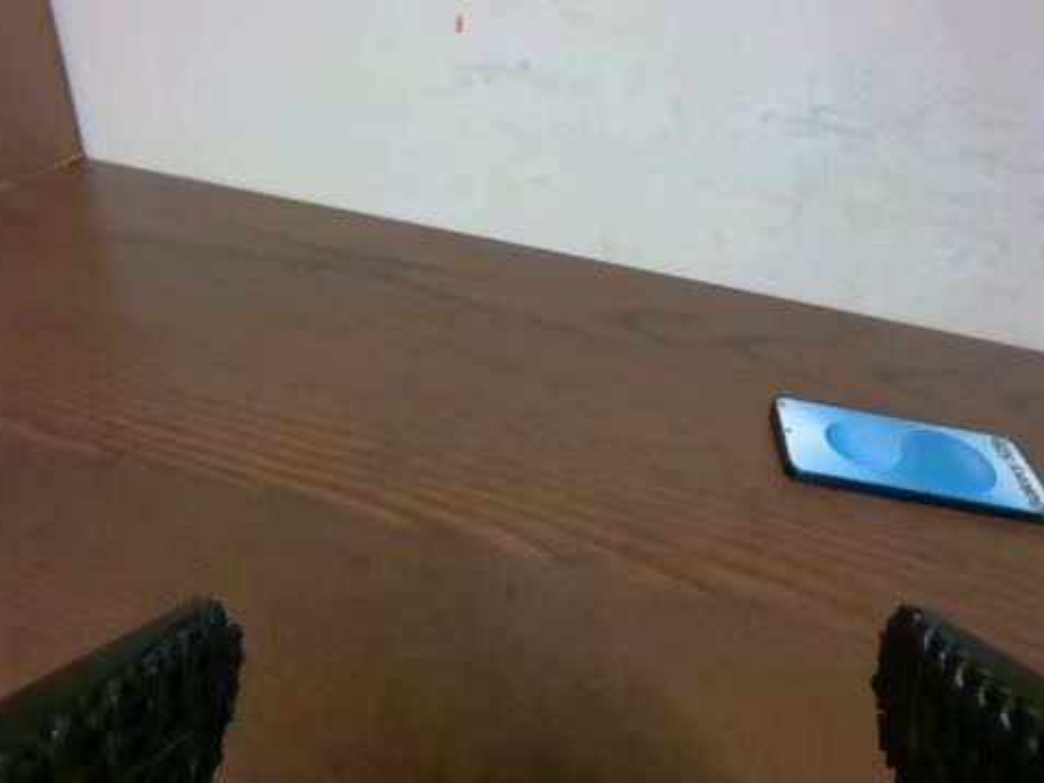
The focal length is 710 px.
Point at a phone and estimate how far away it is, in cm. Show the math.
Position in the image: (851, 449)
Opposite edges: (774, 435), (1040, 482)
Apparent size = √((1040 - 774)² + (482 - 435)²) = 270 px
Actual size ≈ 15.5 cm
Depth = focal length × actual size / apparent size = 710 × 15.5 / 270 = 40.8 cm
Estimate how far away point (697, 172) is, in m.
0.554
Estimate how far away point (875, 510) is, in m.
0.379
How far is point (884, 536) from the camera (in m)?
0.361
